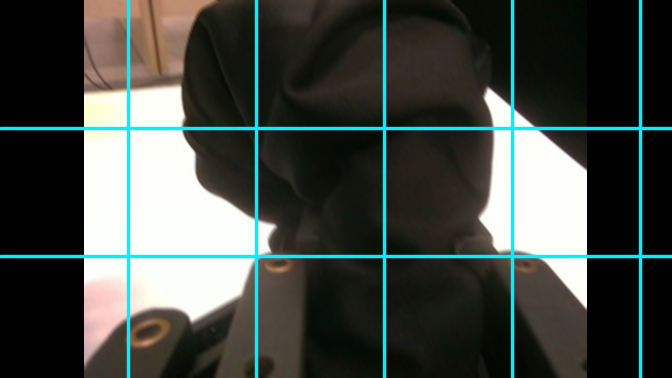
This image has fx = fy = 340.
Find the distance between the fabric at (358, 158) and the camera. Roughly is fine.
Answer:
3 in
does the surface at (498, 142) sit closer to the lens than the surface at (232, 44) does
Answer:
no
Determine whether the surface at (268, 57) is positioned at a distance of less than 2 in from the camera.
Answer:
no
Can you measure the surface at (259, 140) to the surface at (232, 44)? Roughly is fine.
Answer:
1 in
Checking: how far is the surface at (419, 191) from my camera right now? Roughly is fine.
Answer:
3 in
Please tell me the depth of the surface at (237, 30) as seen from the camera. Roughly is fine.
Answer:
3 in
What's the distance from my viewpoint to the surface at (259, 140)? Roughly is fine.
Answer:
3 in
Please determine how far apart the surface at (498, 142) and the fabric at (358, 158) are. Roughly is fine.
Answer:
19 in
